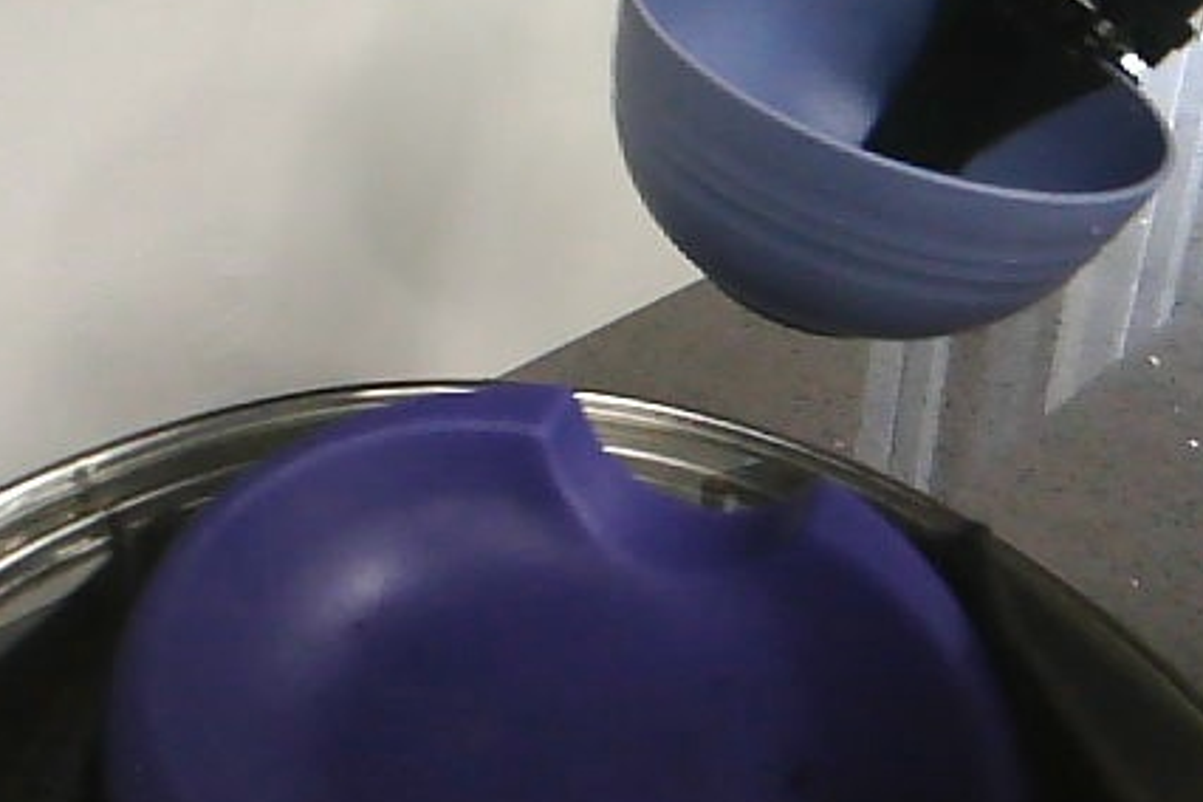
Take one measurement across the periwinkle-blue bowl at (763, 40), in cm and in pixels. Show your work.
True size ~ 12.1 cm
Edges: (621, 13), (1074, 273)
Size in pixels = sqrt((1074 - 621)**2 + (273 - 13)**2) = 522 px
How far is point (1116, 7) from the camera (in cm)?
37.3
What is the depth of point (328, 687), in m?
0.090
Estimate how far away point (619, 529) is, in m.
0.101
